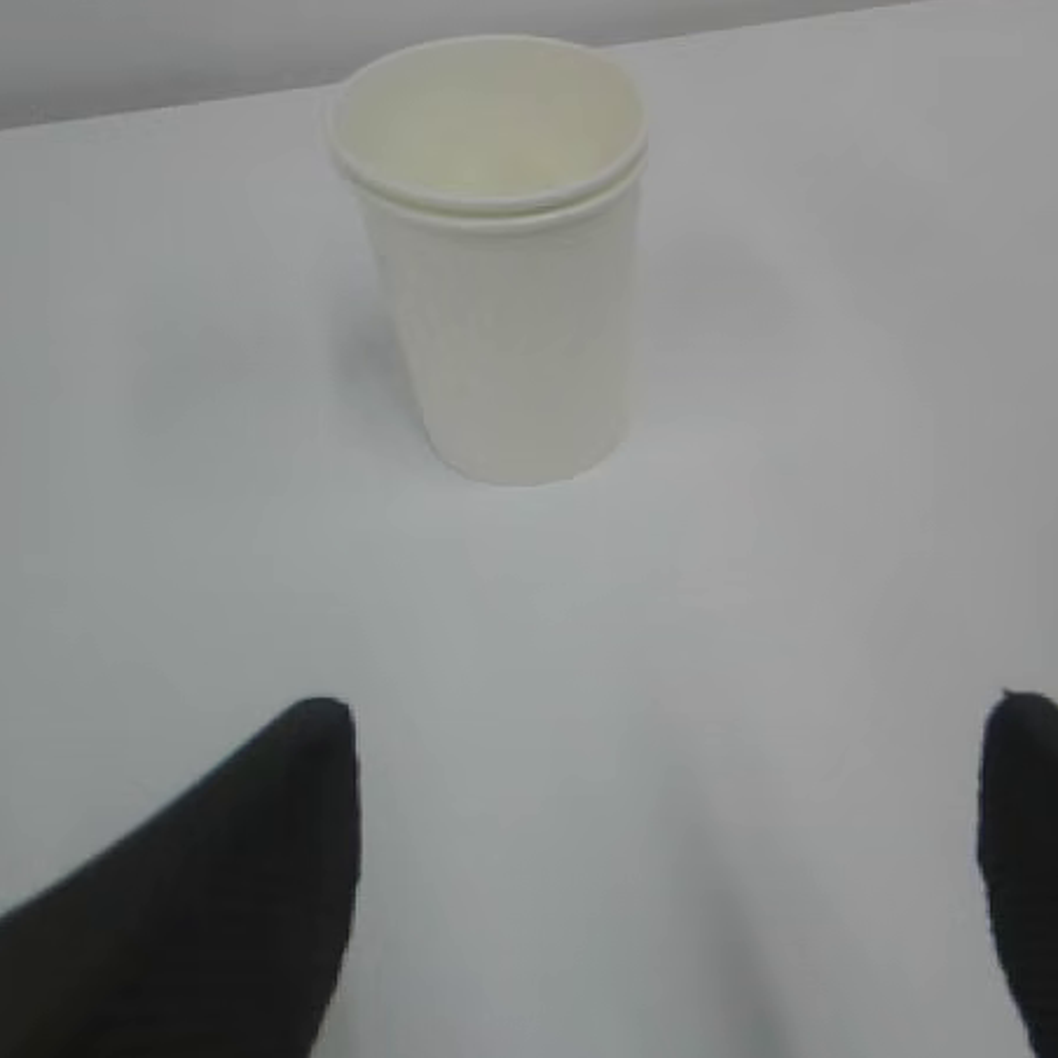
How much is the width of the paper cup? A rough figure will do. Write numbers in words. two inches
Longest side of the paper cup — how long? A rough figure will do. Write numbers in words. four inches
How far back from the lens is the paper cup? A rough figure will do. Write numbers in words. nine inches
